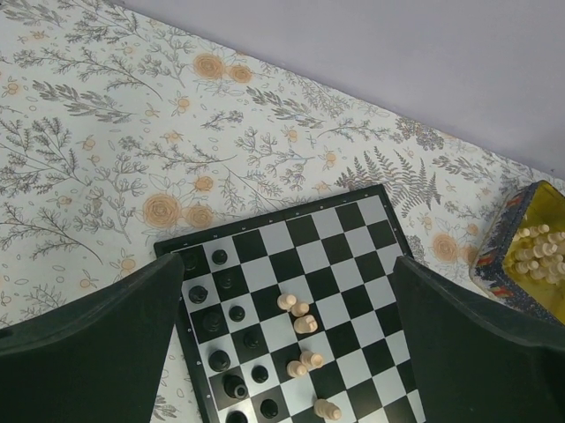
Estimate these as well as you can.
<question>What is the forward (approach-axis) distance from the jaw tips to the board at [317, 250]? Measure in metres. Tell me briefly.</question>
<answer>About 0.164 m along the axis.</answer>
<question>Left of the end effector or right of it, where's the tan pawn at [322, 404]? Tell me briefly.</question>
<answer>Pretty sure it's right.</answer>
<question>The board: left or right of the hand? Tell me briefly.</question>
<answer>I'm going with right.</answer>
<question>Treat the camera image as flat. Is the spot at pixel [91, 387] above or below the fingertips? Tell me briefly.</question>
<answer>The spot at pixel [91, 387] appears below the fingertips in the camera image.</answer>
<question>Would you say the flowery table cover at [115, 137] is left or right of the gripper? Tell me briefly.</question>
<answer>Pretty sure it's left.</answer>
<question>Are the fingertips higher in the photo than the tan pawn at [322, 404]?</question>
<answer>Yes.</answer>
